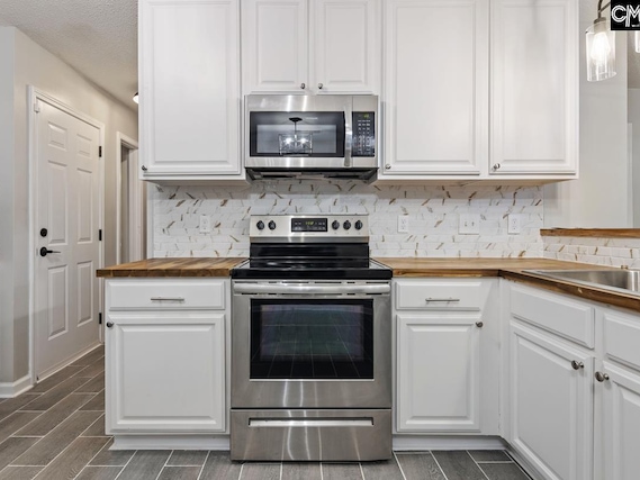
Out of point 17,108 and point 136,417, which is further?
point 17,108

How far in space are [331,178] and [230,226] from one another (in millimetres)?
679

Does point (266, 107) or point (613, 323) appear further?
point (266, 107)

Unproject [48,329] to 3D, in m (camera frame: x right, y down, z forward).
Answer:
(-2.01, 0.67, 2.89)

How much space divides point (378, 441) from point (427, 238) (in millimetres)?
1184

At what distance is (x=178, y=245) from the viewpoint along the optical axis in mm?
2401

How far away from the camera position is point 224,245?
2399 millimetres

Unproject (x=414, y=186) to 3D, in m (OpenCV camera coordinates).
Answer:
(0.57, -0.33, 2.42)

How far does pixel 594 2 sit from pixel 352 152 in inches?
66.6

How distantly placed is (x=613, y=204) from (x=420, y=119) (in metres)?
1.27

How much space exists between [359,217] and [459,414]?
3.66 ft

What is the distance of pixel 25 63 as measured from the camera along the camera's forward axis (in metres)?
2.65

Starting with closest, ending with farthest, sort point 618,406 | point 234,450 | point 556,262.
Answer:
1. point 618,406
2. point 234,450
3. point 556,262

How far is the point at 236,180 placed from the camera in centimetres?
215

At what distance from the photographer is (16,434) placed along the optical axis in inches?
79.7

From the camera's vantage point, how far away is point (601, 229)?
6.70ft

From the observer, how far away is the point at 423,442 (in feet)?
6.36

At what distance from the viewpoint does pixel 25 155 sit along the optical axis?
2651mm

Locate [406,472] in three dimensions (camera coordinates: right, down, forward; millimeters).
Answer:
(380, 1025, 1763)

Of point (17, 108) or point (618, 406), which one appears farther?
point (17, 108)

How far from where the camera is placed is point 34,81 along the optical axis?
2735 mm

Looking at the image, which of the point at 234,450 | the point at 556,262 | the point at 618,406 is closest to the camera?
the point at 618,406

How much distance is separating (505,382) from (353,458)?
0.78 meters
